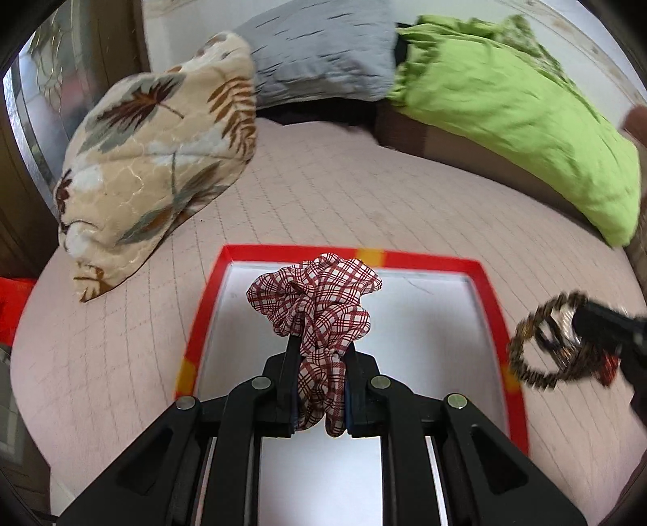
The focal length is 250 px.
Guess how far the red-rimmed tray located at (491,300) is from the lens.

20.2 centimetres

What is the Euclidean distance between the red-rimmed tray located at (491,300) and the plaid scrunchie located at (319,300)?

19.1 centimetres

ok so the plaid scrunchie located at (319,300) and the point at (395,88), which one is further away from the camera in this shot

the point at (395,88)

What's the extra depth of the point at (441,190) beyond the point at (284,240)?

8.2 centimetres

